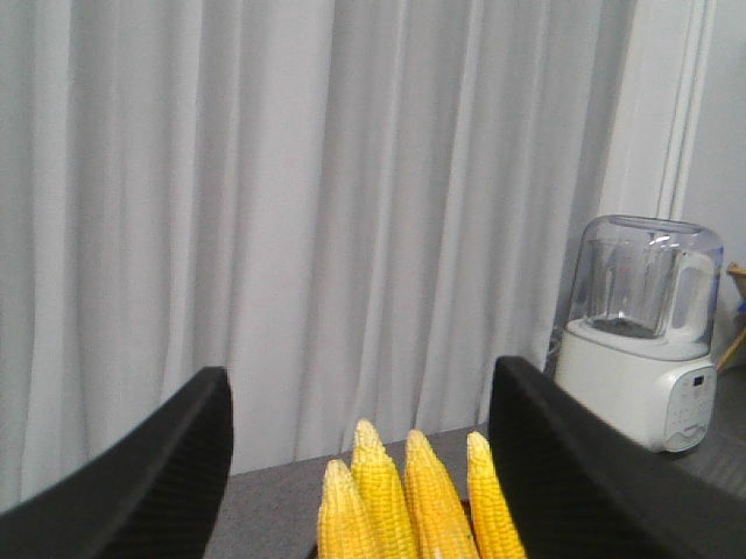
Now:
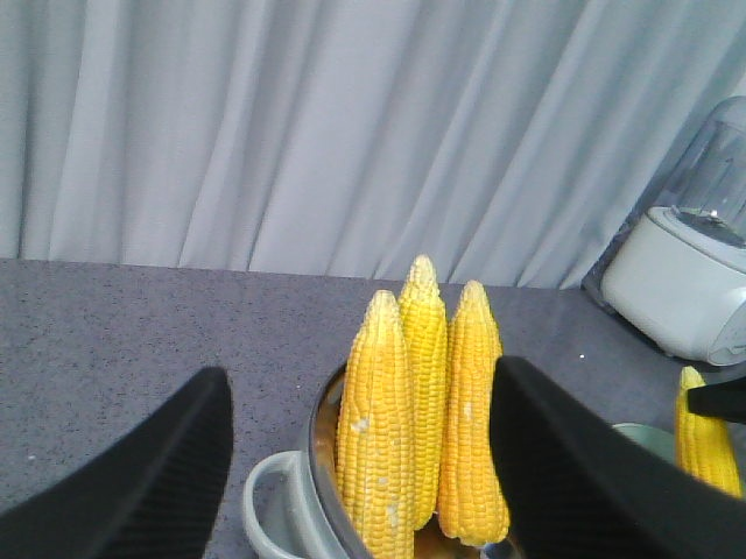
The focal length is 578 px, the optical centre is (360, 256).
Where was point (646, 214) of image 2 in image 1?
[565, 330]
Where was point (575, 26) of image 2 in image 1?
[448, 196]
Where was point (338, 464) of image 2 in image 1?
out of view
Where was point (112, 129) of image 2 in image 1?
[71, 377]
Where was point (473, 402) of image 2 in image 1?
[441, 545]
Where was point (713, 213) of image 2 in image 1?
[620, 314]
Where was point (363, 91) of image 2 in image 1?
[289, 288]
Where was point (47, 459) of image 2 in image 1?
out of view
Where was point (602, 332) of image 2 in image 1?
hidden
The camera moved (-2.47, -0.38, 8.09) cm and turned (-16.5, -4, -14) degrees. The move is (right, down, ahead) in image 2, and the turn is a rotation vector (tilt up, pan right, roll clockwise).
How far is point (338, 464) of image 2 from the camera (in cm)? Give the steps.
In image 1: out of view, so can't triangulate
Depth by eye ≈ 34.6 cm
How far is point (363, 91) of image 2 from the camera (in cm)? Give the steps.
In image 1: (289, 288)
Lens distortion: small
With the camera's turn undone = (289, 288) rotated by (16.5, 4, 14) degrees = (343, 107)
Parallax in x = 343 - 363 = -20 px
Pixels from centre = 343 - 360 = -17 px
Depth = (focal length * move right - pixels from centre * move ahead) / parallax = (578 * (-2.47) - (-17) * 8.09) / (-20) = (-1427.66 - (-137.53)) / (-20) = -1290.13 / (-20) = 64.5 cm
